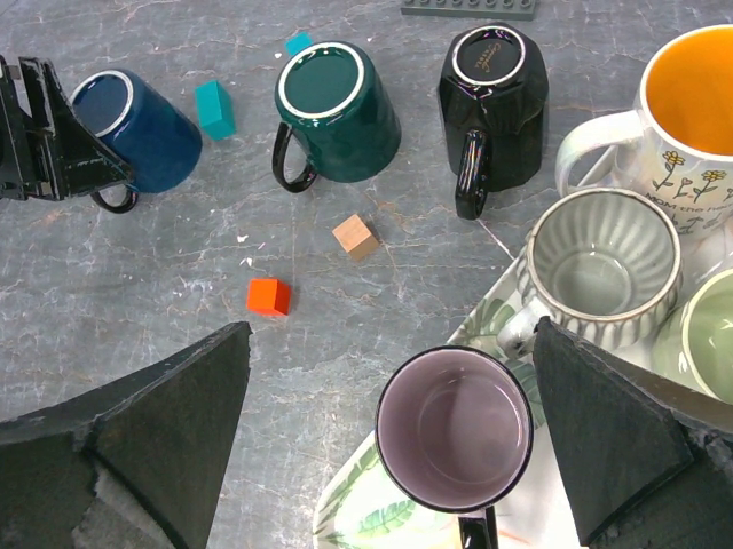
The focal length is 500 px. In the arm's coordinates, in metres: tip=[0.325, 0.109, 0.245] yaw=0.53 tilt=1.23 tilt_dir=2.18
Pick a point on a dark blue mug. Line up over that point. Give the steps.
Dark blue mug: pixel (124, 111)
Spot straight below the gripper: (463, 400)
Offset right in the image ≈ -0.268 m
Offset up in the image ≈ 0.236 m
Image right, in the arm's axes = (cos(yaw), sin(yaw)) = (cos(0.53), sin(0.53)) = (0.863, 0.506)
Image up, in the arm's axes = (-sin(yaw), cos(yaw)) = (-0.506, 0.863)
Move = offset right × image right + offset up × image up = -0.268 × (0.863, 0.506) + 0.236 × (-0.506, 0.863) = (-0.351, 0.068) m
New position = tip + move = (0.325, 0.109) + (-0.351, 0.068) = (-0.026, 0.177) m
Length of the move = √((-0.351)² + 0.068²) = 0.358 m
Lined up already (within 0.02 m)? 0.358 ≥ 0.02, so no
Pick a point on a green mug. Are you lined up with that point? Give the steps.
Green mug: pixel (339, 119)
Spot straight below the gripper: (463, 400)
Offset right in the image ≈ -0.076 m
Offset up in the image ≈ 0.197 m
Image right, in the arm's axes = (cos(yaw), sin(yaw)) = (cos(0.53), sin(0.53)) = (0.863, 0.506)
Image up, in the arm's axes = (-sin(yaw), cos(yaw)) = (-0.506, 0.863)
Move = offset right × image right + offset up × image up = -0.076 × (0.863, 0.506) + 0.197 × (-0.506, 0.863) = (-0.165, 0.132) m
New position = tip + move = (0.325, 0.109) + (-0.165, 0.132) = (0.160, 0.241) m
Length of the move = √((-0.165)² + 0.132²) = 0.211 m
Lined up (within 0.02 m)? 0.211 ≥ 0.02, so no
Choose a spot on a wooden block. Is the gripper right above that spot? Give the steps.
Wooden block: pixel (356, 239)
Spot straight below the gripper: (463, 400)
Offset right in the image ≈ -0.078 m
Offset up in the image ≈ 0.126 m
Image right, in the arm's axes = (cos(yaw), sin(yaw)) = (cos(0.53), sin(0.53)) = (0.863, 0.506)
Image up, in the arm's axes = (-sin(yaw), cos(yaw)) = (-0.506, 0.863)
Move = offset right × image right + offset up × image up = -0.078 × (0.863, 0.506) + 0.126 × (-0.506, 0.863) = (-0.131, 0.069) m
New position = tip + move = (0.325, 0.109) + (-0.131, 0.069) = (0.194, 0.178) m
Length of the move = √((-0.131)² + 0.069²) = 0.148 m
Lined up (within 0.02 m)? 0.148 ≥ 0.02, so no
